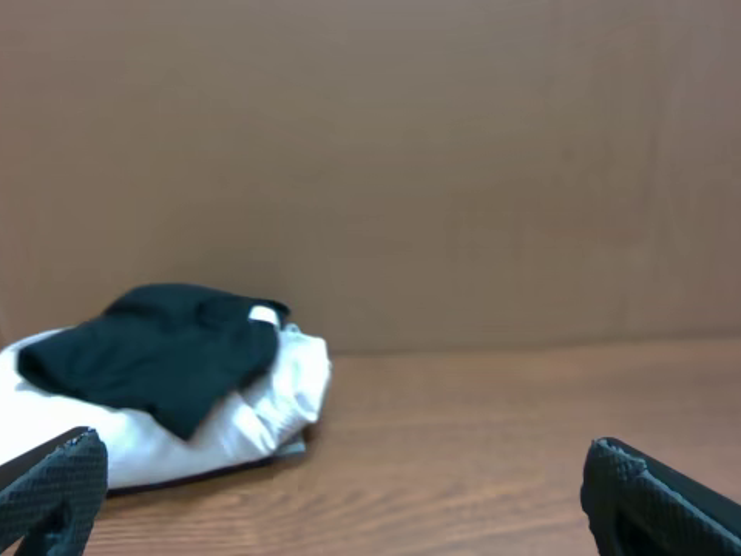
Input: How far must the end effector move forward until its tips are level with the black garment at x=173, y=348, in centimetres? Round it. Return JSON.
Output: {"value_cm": 31}
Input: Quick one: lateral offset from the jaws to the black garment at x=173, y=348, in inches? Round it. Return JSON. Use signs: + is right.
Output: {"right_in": -6}
